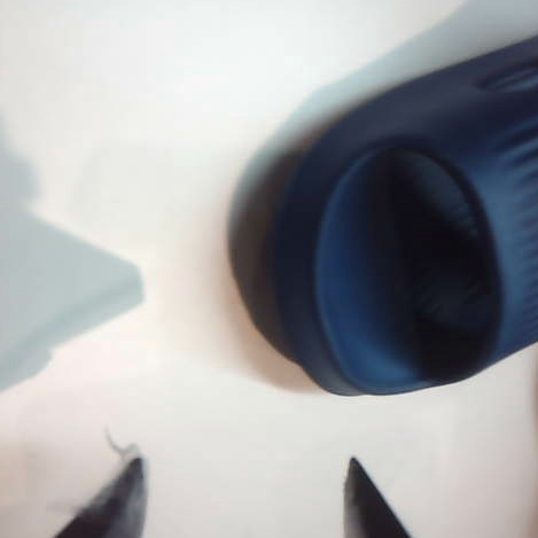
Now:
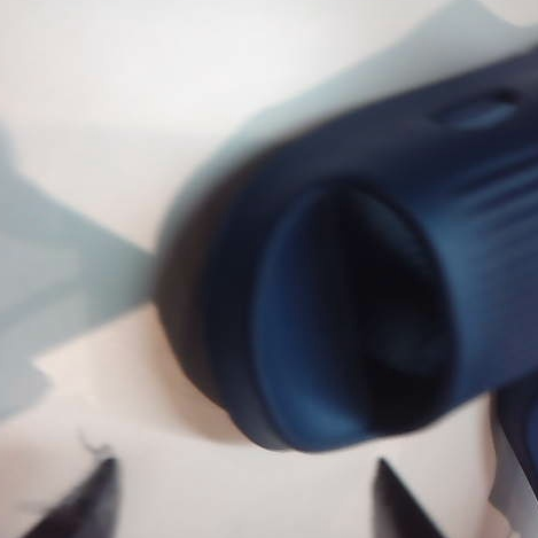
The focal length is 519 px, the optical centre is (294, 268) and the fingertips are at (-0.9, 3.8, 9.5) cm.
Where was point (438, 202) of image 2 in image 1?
[484, 157]
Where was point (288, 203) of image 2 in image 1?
[347, 165]
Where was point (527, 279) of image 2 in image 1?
out of view
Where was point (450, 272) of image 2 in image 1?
[494, 220]
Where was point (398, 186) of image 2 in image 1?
[447, 145]
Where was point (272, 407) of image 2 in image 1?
[334, 351]
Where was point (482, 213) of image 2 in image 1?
[524, 166]
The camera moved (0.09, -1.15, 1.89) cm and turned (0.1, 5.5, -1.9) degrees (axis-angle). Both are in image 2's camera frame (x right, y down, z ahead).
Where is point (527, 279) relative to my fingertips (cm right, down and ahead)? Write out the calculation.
Same point in image 1: out of view, so can't triangulate
Depth ≈ 14.7 cm
Right of the camera = (x - centre x) * depth / focal length = (527 - 294) * 14.7 / 519 = 6.6 cm
Down from the camera = (y - centre y) * depth / focal length = (279 - 268) * 14.7 / 519 = 0.3 cm
Offset = (right, down, depth) - fingertips = (6.6, 0.3, 14.7) - (-0.9, 3.8, 9.5) = (7.5, -3.5, 5.2) cm
If I closed now, would that point be between the fingertips? no
